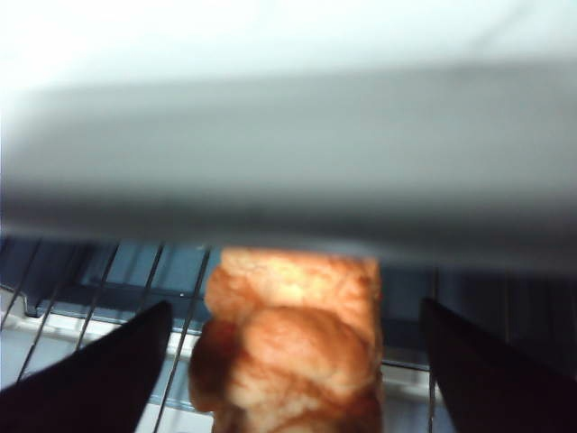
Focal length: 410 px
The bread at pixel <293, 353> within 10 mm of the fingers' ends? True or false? false
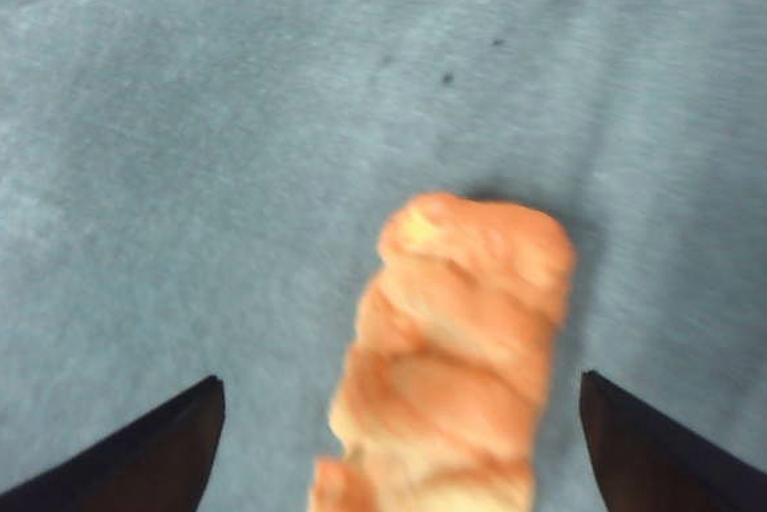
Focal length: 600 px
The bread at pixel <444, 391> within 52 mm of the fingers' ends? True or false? true
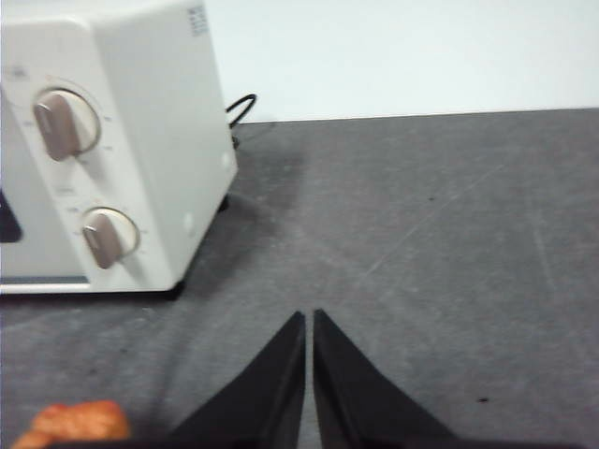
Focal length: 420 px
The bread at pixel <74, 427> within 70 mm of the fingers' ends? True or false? false
